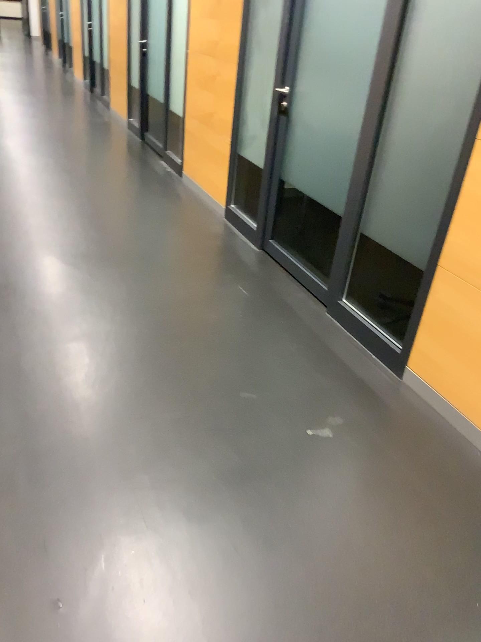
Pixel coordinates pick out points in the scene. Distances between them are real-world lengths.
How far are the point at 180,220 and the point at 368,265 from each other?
4.68 feet

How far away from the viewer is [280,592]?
149cm

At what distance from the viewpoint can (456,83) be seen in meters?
2.02

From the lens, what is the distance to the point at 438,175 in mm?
2146

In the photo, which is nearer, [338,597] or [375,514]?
[338,597]

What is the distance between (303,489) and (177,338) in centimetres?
104

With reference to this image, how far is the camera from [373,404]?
2.31 meters

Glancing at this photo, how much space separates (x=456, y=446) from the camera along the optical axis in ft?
6.89

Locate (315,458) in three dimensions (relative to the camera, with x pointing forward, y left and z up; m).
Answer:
(1.97, -0.28, -0.53)

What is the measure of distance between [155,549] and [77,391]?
0.80 meters

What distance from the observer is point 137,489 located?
5.76ft

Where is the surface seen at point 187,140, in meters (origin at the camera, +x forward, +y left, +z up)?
(4.46, 0.43, 1.45)

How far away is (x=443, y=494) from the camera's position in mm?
1877

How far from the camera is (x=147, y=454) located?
1.90 metres

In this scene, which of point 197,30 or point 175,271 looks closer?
point 175,271

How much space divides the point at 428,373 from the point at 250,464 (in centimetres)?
94

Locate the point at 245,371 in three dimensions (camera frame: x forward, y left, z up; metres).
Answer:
(2.41, -0.03, -0.26)

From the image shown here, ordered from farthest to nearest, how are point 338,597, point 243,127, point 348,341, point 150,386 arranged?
point 243,127
point 348,341
point 150,386
point 338,597

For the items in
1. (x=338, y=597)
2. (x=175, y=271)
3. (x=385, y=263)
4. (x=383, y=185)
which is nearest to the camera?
(x=338, y=597)

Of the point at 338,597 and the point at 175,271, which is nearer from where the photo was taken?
the point at 338,597

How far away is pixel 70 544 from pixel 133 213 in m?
2.87

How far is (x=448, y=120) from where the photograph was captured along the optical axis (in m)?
2.07

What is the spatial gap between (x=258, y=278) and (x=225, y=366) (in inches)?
38.6
